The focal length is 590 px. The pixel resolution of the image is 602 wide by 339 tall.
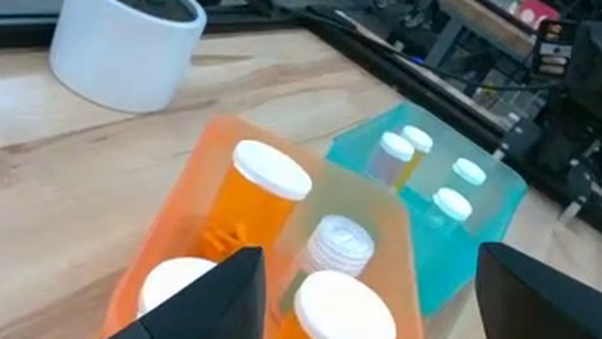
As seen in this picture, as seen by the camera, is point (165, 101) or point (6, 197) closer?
point (6, 197)

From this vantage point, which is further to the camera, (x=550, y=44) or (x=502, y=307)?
(x=550, y=44)

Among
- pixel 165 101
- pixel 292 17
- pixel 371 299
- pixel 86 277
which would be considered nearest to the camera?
pixel 371 299

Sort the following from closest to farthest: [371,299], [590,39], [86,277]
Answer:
[371,299] < [86,277] < [590,39]

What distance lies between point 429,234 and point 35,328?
0.227 meters

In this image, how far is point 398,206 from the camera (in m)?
0.358

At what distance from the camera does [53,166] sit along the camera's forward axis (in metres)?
0.351

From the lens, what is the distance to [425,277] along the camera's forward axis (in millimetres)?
379

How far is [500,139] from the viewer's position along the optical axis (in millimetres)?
751

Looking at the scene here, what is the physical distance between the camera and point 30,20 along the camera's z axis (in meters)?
0.440

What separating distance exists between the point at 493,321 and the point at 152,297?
0.463 ft

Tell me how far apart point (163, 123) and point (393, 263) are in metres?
0.215

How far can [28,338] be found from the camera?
0.841 ft

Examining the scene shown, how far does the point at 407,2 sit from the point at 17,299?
12.521 ft

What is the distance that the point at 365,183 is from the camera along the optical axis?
36.7 centimetres

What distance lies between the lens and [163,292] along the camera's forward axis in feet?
0.694

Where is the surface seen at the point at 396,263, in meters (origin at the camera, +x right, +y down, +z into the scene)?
(0.052, 0.051, 0.320)

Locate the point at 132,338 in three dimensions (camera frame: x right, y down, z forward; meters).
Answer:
(-0.020, 0.020, 0.070)

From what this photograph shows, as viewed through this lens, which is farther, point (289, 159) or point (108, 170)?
point (108, 170)

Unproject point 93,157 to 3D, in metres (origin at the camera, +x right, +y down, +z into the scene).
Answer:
(-0.130, -0.007, 0.375)

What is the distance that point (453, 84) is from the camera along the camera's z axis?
0.853 m

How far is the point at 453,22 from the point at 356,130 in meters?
1.620

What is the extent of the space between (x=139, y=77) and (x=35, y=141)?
89 mm
